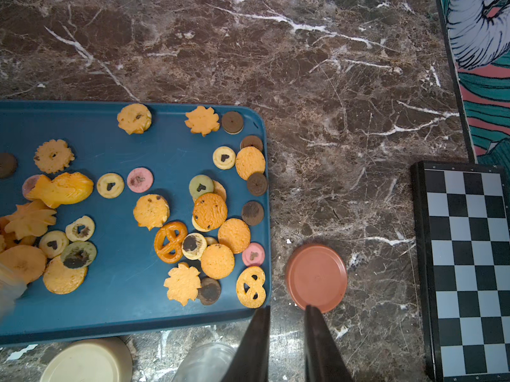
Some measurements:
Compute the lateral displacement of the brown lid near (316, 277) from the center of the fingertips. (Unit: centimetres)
Approximately 3.8 centimetres to the right.
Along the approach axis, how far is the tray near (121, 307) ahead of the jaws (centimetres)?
11.1 centimetres from the fingertips.
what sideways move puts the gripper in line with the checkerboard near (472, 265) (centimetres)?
It's 26.1 centimetres to the right.
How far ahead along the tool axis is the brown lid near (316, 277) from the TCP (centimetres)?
Close to 14.4 centimetres.
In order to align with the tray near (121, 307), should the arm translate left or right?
Left, as far as I can tell.
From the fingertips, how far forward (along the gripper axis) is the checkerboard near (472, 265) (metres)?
Something like 0.168 metres.
